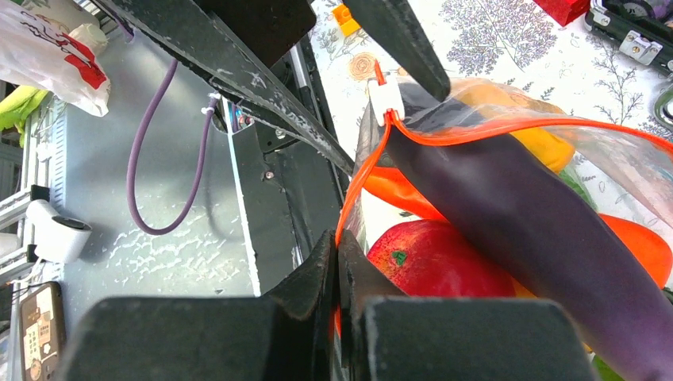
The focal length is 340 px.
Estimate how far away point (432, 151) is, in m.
0.13
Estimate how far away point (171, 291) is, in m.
0.44
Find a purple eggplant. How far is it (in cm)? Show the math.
Position in the image: (508, 202)
Edge pixels: (513, 276), (581, 199)
Span in the image = sqrt((581 - 513)^2 + (276 - 199)^2) = 103 px
Actual span: about 3.9 cm
Distance = focal length * actual span / span in the image = 340 * 3.9 / 103 = 12.9 cm
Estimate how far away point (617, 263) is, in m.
0.12
